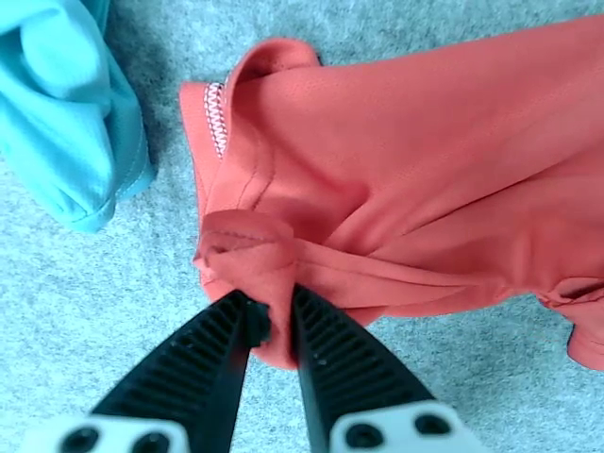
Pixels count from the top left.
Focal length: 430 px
- I need to know if the teal shirt @ [66, 113] is closer than 3 inches to the camera.
- No
- The surface at [173, 127] is how far from the teal shirt @ [66, 113]? Reply in plain English.
- The distance is about 1.8 inches.
- Find out if the surface at [146, 25] is farther than 8.3 inches from the camera
- No
- distance camera the surface at [504, 78]
Reply in plain English.
- The surface at [504, 78] sits about 5.7 inches away.
